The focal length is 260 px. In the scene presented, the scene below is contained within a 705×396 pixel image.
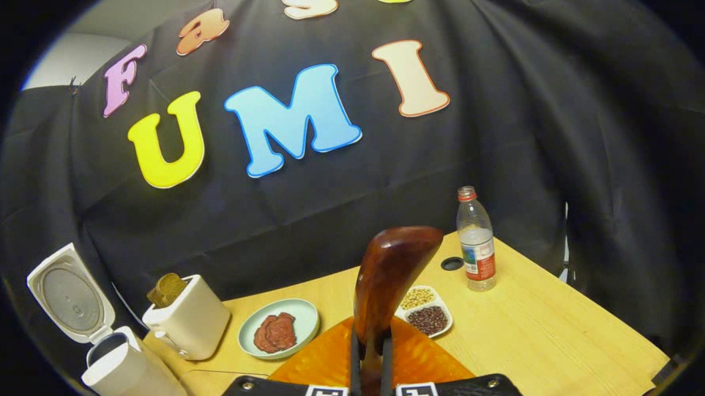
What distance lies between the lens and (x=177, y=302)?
0.406 meters

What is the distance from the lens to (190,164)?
2.188 feet

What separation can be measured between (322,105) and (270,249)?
0.510 meters

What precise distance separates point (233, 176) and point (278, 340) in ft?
1.703

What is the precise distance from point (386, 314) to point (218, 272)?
822 mm

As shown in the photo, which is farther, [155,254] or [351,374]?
[155,254]

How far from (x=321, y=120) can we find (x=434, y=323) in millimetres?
623

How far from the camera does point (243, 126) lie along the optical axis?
0.667m

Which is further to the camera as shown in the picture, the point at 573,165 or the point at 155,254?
the point at 155,254

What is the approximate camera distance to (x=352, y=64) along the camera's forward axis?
0.656 metres

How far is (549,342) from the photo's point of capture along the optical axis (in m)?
0.217

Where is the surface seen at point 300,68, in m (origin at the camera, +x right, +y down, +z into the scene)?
(-0.161, -0.439, 0.651)

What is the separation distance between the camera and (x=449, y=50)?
0.644 m

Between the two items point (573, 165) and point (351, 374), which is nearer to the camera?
point (351, 374)

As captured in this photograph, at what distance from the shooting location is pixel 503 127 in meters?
0.624

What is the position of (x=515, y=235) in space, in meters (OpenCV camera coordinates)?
(0.501, 0.128, 0.657)

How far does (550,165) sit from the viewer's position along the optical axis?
1.804ft

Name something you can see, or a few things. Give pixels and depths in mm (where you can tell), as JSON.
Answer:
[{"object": "clear bottle", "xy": [476, 241]}, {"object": "tabletop", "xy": [556, 348], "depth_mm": 199}, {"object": "pale plate", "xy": [305, 319], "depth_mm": 483}, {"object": "wooden spoon", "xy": [389, 269], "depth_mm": 86}, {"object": "white toaster", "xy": [189, 318], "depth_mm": 416}, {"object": "rice cooker", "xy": [130, 379]}]
